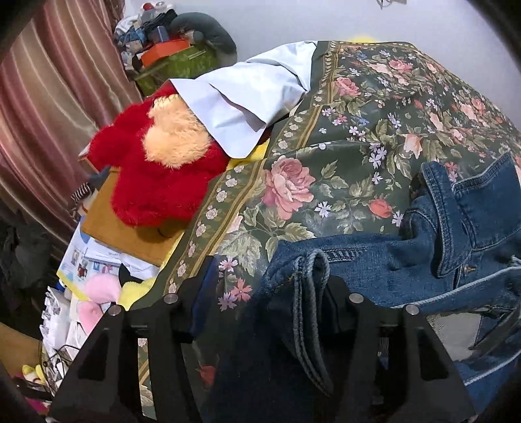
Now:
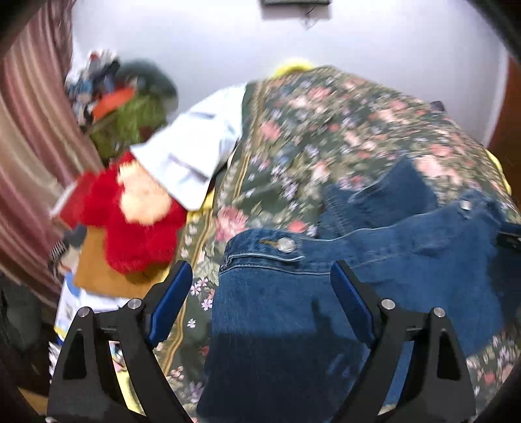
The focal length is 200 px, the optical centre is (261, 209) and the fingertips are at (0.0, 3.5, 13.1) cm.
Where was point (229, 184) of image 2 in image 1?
[292, 134]
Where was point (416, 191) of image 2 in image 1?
[514, 199]
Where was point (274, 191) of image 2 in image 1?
[356, 150]
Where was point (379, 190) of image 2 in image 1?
[481, 187]
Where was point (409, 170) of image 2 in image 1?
[512, 172]
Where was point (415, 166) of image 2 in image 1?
[516, 171]
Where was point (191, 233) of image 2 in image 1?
[228, 186]
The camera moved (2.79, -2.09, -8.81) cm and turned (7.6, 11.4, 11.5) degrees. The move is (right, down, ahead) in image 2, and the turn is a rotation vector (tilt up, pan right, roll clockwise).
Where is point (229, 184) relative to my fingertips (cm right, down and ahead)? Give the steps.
Match in image 1: (292, 134)
Lens distortion: too large to triangulate
Depth by eye ≈ 33.0 cm
Right of the camera = (x - centre x) · depth / focal length = (229 - 261) · 33.0 / 200 = -5.3 cm
Down from the camera = (y - centre y) · depth / focal length = (184 - 209) · 33.0 / 200 = -4.1 cm
Offset = (right, down, depth) - fingertips = (-5.3, -4.1, 33.0) - (0.0, 3.5, 13.1) = (-5.3, -7.6, 19.9) cm
Between the fingers? no
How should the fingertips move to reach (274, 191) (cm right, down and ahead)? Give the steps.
Match in image 1: (356, 150)
Lens distortion: too large to triangulate
Depth by eye ≈ 28.7 cm
Right of the camera = (x - centre x) · depth / focal length = (274 - 261) · 28.7 / 200 = 1.9 cm
Down from the camera = (y - centre y) · depth / focal length = (191 - 209) · 28.7 / 200 = -2.6 cm
Offset = (right, down, depth) - fingertips = (1.9, -2.6, 28.7) - (0.0, 3.5, 13.1) = (1.9, -6.1, 15.6) cm
Between the fingers? no
